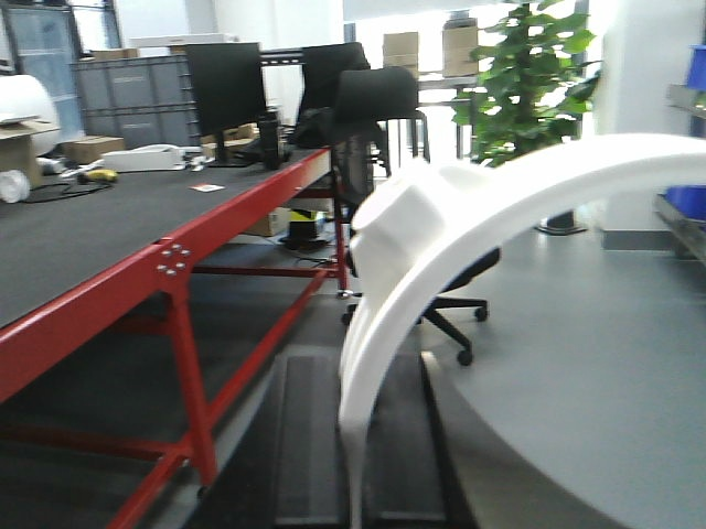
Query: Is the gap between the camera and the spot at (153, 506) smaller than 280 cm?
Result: Yep
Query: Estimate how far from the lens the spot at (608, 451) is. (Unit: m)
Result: 1.565 m
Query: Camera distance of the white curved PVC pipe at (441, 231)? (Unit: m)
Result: 0.086 m
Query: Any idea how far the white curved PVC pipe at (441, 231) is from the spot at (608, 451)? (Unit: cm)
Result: 174.4 cm
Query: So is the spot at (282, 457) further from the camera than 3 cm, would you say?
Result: Yep
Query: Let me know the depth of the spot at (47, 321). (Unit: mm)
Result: 1002 mm
